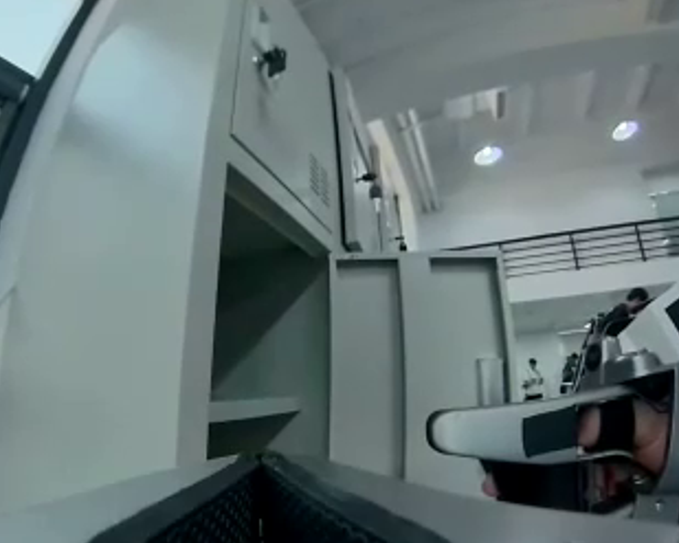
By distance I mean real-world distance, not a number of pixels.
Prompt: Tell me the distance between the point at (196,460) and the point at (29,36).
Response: 131 centimetres.

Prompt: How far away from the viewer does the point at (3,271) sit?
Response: 41 centimetres.

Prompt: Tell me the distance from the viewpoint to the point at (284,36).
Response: 46 centimetres.

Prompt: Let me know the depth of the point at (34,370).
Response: 27 centimetres.

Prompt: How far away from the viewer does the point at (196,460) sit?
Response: 19 centimetres.

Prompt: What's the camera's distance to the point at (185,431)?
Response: 18 centimetres.

